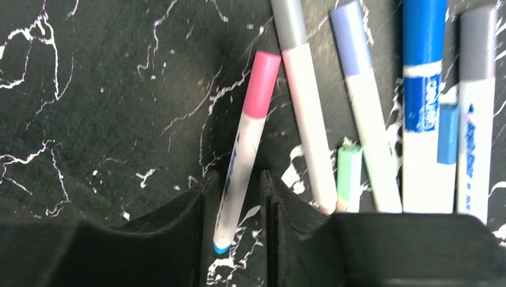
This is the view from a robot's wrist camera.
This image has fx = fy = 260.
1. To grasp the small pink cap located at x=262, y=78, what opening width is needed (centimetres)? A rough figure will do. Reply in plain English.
The small pink cap located at x=262, y=78 is roughly 1 cm across.
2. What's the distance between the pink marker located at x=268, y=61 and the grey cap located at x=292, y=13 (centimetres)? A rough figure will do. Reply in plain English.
The pink marker located at x=268, y=61 and the grey cap located at x=292, y=13 are 2 cm apart.
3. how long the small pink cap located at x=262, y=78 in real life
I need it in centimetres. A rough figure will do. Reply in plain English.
Measured along its longest side, the small pink cap located at x=262, y=78 is about 3 cm.
